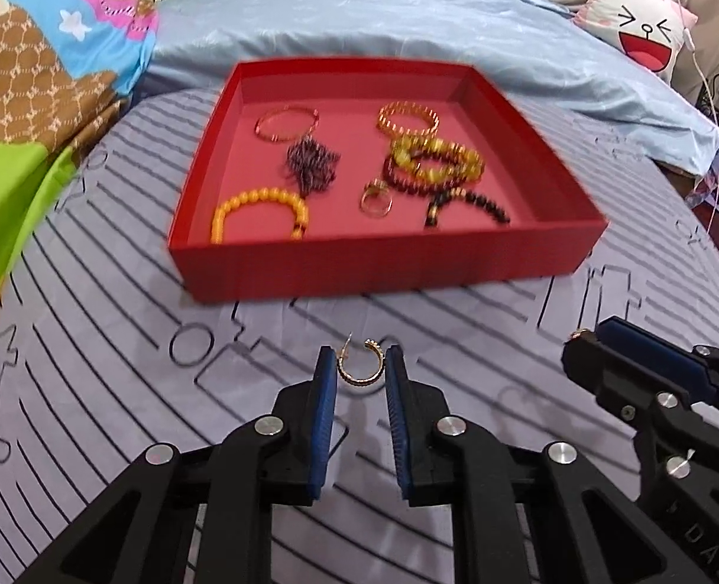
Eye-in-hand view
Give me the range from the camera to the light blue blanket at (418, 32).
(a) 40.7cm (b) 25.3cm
a

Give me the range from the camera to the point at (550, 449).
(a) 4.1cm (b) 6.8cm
b

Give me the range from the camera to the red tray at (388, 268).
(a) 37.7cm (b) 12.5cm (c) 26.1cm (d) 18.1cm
d

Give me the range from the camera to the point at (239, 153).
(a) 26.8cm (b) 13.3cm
a

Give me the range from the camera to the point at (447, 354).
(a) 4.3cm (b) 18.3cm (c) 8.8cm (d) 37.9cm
b

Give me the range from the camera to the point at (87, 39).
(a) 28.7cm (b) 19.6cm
a

